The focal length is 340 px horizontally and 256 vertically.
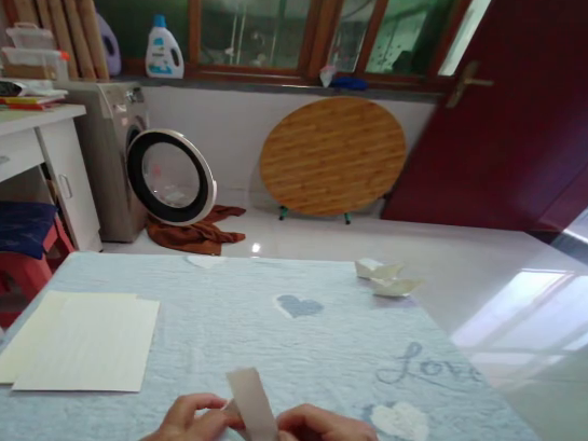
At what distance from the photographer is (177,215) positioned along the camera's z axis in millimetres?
1388

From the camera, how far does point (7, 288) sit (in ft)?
3.474

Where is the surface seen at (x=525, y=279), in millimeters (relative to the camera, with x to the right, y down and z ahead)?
(1992, 734, 3362)

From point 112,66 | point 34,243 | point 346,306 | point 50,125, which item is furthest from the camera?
point 112,66

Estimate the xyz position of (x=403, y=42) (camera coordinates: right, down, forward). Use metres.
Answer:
(0.534, -1.232, 2.323)

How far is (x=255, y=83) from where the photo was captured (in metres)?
1.936

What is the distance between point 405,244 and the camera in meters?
2.078

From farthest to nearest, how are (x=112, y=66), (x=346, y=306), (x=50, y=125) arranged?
1. (x=112, y=66)
2. (x=50, y=125)
3. (x=346, y=306)

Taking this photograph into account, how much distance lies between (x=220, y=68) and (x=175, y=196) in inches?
45.24

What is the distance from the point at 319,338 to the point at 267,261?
23.8 centimetres

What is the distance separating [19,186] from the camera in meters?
0.913

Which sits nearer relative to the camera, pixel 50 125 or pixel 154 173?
pixel 50 125

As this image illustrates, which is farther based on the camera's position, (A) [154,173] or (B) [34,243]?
(A) [154,173]

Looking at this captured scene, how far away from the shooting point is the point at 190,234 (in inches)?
66.20

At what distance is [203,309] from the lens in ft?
1.497

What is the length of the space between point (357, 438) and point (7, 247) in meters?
0.857

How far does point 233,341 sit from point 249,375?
0.558 feet

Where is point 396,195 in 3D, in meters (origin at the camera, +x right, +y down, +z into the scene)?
(0.645, -0.191, 2.523)

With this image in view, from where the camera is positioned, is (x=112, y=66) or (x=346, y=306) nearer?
(x=346, y=306)

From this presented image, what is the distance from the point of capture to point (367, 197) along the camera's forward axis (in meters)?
2.392

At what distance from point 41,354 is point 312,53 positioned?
7.397 feet

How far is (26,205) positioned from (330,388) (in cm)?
101.7

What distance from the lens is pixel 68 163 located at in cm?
107.2
